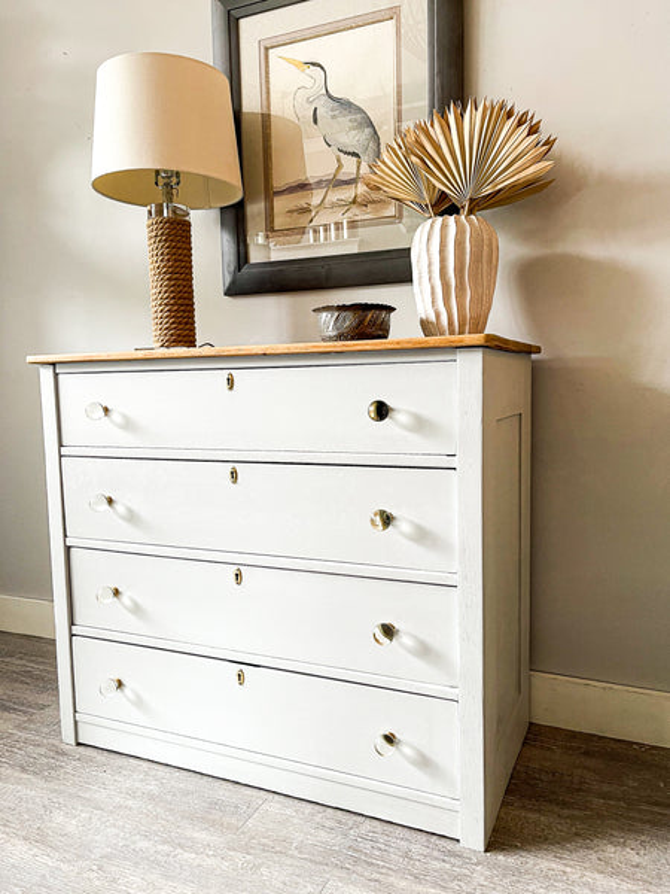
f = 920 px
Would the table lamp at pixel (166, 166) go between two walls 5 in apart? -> No
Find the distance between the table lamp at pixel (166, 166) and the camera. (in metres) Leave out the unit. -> 1.919
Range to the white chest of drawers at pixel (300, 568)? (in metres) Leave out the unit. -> 1.746
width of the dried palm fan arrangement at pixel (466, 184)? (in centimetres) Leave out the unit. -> 36.2
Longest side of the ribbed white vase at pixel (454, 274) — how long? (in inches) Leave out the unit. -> 9.1
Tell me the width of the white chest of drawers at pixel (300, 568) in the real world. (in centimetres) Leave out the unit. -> 94.7
